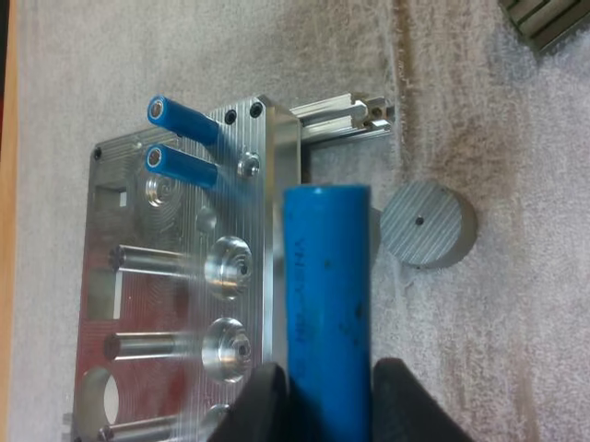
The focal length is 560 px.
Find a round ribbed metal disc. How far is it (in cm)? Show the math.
Location: (429, 223)
Edges: (390, 201), (466, 252)
Span in pixels = sqrt((466 - 390)^2 + (252 - 201)^2) = 92 px
Physical span: about 5.3 cm
Depth = focal length * physical span / span in pixels = 560 * 5.3 / 92 = 32.3 cm
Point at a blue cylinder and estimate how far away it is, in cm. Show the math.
Location: (326, 218)
Edges: (287, 314), (369, 313)
Span in pixels = sqrt((369 - 287)^2 + (314 - 313)^2) = 82 px
Physical span: about 1.4 cm
Depth = focal length * physical span / span in pixels = 560 * 1.4 / 82 = 9.6 cm
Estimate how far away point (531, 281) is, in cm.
31.0
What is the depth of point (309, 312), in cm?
9.4
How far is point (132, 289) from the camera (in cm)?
40.7
